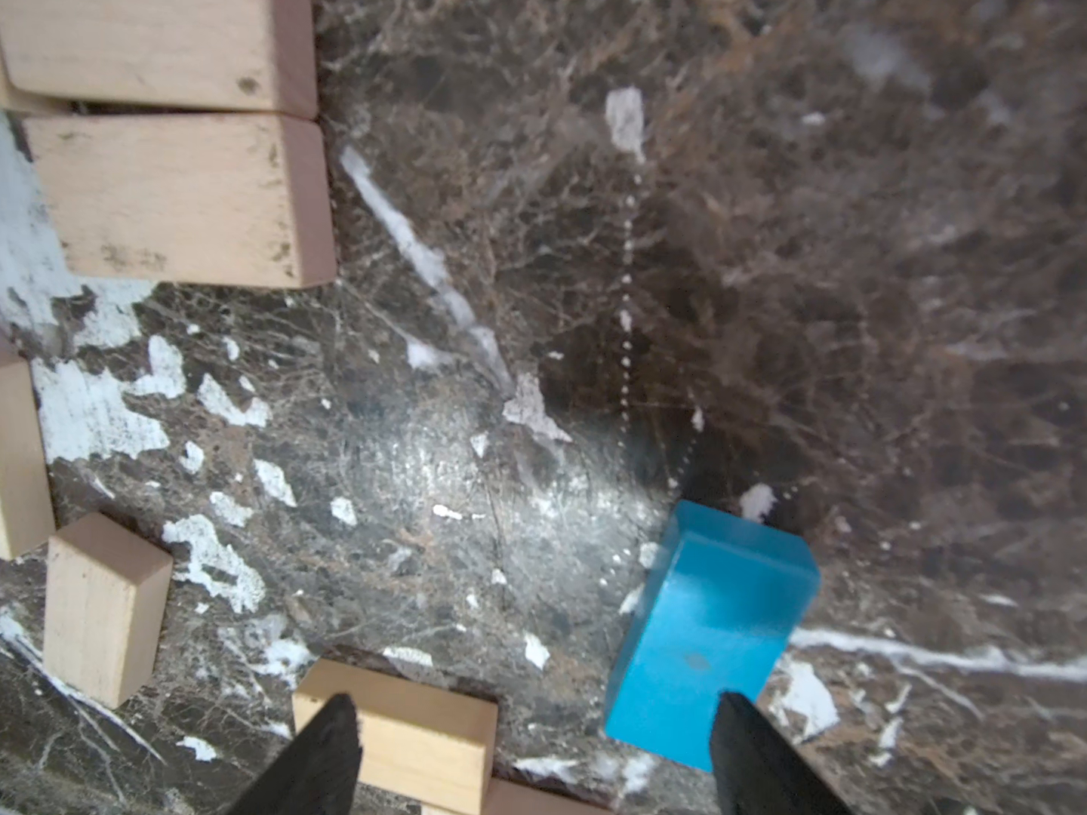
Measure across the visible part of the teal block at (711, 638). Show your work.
Real span ≈ 6.0 cm
Edges: (666, 757), (755, 524)
Apparent span = sqrt((755 - 666)^2 + (757 - 524)^2) = 249 px
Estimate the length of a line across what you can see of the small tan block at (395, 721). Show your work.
Real span ≈ 3.2 cm
Edges: (378, 787), (406, 680)
Apparent span = sqrt((406 - 378)^2 + (787 - 680)^2) = 111 px
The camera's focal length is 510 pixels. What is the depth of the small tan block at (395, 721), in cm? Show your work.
Distance = focal length * real span / apparent span = 510 * 3.2 / 111 = 14.7 cm
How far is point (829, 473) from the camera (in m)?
0.111
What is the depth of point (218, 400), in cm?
13.7
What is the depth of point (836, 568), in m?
0.118
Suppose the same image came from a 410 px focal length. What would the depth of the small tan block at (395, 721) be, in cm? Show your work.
Distance = focal length * real span / apparent span = 410 * 3.2 / 111 = 11.8 cm
